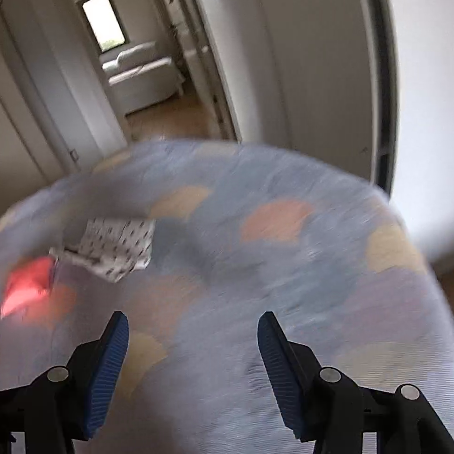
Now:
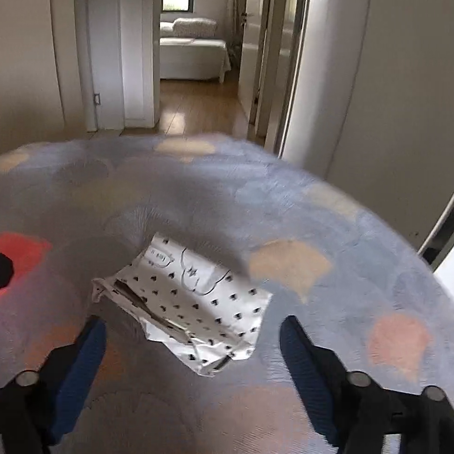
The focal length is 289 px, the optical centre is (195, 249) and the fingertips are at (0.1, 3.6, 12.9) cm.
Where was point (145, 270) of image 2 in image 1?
[86, 240]
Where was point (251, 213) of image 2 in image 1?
[153, 183]
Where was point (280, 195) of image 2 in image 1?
[174, 163]
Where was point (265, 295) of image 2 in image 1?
[149, 223]
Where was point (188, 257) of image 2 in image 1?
[106, 223]
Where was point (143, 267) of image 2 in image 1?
[85, 240]
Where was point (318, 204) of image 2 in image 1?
[203, 156]
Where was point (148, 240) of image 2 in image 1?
[86, 224]
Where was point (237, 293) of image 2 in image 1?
[134, 229]
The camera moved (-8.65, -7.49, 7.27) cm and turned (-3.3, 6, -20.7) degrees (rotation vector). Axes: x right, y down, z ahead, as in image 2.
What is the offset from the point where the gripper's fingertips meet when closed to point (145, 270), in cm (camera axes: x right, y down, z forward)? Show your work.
In image 1: (86, 240)
Lens distortion: small
With the camera's turn undone = (86, 240) rotated by (3.3, -6, 20.7) degrees = (64, 177)
Shift in y = 177 - 270 = -93 px
Pixels from centre = 177 - 249 = -72 px
Depth = (focal length * move down - pixels from centre * move ahead) / shift = (289 * (-7.49) - (-72) * 7.27) / (-93) = (-2164.61 - (-523.44)) / (-93) = -1641.17 / (-93) = 17.6 cm
Right of the camera = (x - centre x) * depth / focal length = (145 - 195) * 17.6 / 289 = -3.0 cm
Down from the camera = (y - centre y) * depth / focal length = (270 - 249) * 17.6 / 289 = 1.3 cm
From the fingertips = (right, down, depth) - fingertips = (-3.0, 1.3, 17.6) - (0.1, 3.6, 12.9) = (-3.1, -2.3, 4.7) cm
Between the fingers? no
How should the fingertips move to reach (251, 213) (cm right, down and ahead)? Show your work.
In image 1: (153, 183)
Lens distortion: small
With the camera's turn undone = (153, 183) rotated by (3.3, -6, 20.7) degrees = (151, 148)
Shift in x = 151 - 251 = -100 px
Pixels from centre = 151 - 195 = -44 px
Depth = (focal length * move right - pixels from centre * move ahead) / shift = (289 * (-8.65) - (-44) * 7.27) / (-100) = (-2499.85 - (-319.88)) / (-100) = -2179.97 / (-100) = 21.8 cm
Right of the camera = (x - centre x) * depth / focal length = (251 - 195) * 21.8 / 289 = 4.2 cm
Down from the camera = (y - centre y) * depth / focal length = (213 - 249) * 21.8 / 289 = -2.7 cm
From the fingertips = (right, down, depth) - fingertips = (4.2, -2.7, 21.8) - (0.1, 3.6, 12.9) = (4.1, -6.3, 8.9) cm
Between the fingers? no
